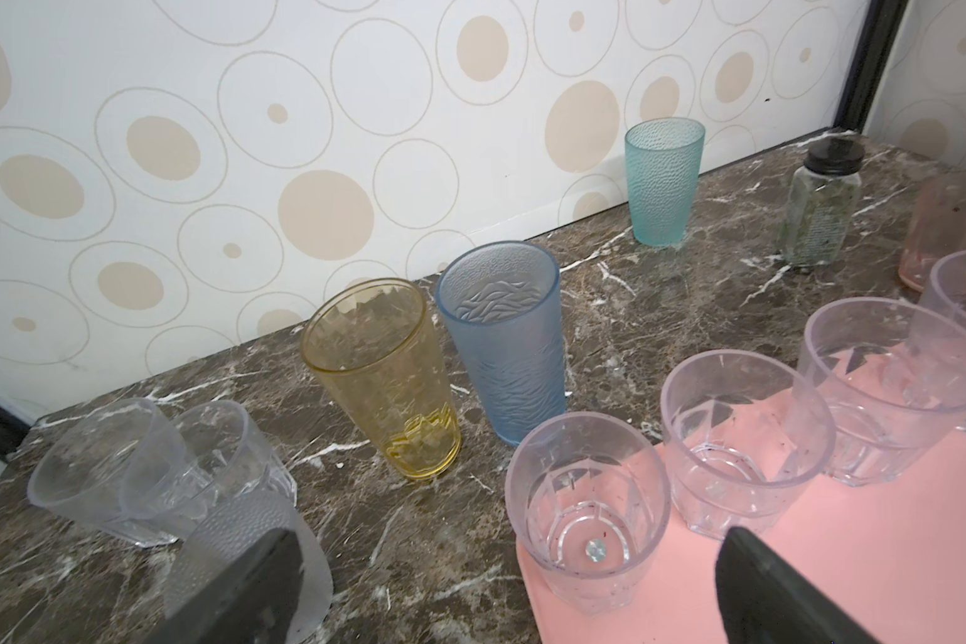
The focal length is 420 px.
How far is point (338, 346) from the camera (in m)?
0.30
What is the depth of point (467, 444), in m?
0.36
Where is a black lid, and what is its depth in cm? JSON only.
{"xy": [835, 155], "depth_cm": 36.8}
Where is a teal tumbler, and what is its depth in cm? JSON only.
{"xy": [655, 158], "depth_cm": 42.4}
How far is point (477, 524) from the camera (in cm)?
31.0
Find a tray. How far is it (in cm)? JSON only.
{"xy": [965, 558], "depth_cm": 23.9}
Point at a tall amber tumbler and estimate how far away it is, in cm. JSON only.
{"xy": [370, 370], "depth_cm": 24.8}
